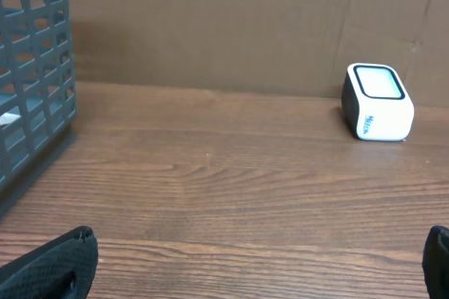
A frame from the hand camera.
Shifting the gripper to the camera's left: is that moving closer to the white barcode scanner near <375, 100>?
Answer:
no
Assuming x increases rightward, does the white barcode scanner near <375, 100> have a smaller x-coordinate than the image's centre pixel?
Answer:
no
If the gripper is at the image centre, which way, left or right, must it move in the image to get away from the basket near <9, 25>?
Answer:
right
